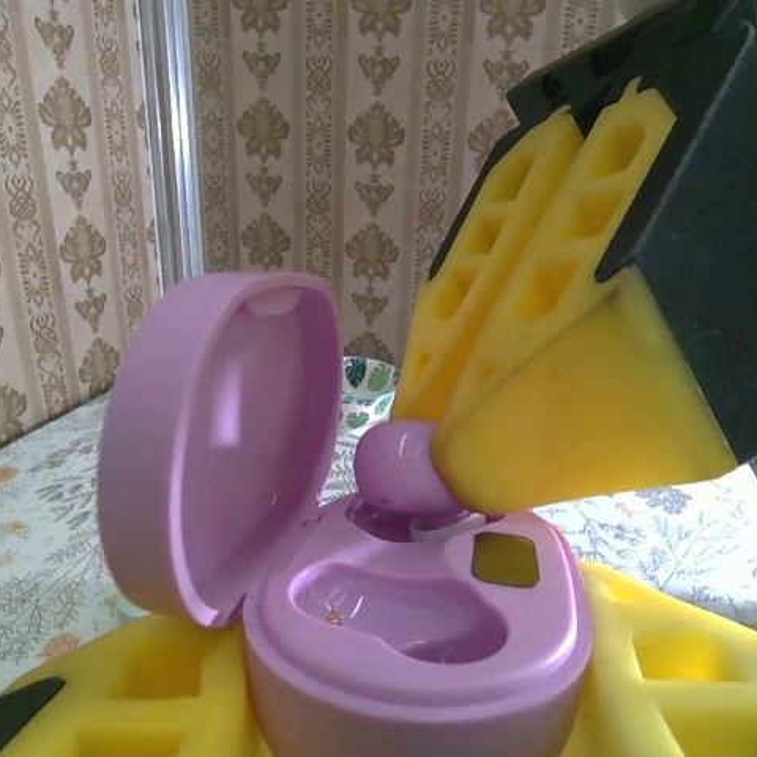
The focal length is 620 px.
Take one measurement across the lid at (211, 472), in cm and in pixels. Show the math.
Real size ≈ 3.6 cm
Edge pixels: (183, 616), (251, 274)
Apparent size = sqrt((251 - 183)^2 + (616 - 274)^2) = 349 px
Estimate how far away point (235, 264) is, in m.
0.804
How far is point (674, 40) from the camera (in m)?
0.090
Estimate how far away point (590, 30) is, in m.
0.620
